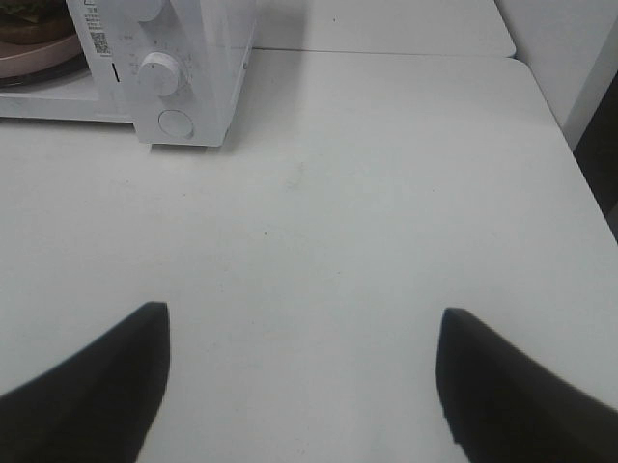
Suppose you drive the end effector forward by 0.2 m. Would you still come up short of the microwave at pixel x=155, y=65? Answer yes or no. Yes
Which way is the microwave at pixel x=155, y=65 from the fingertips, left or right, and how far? Left 13.2 cm
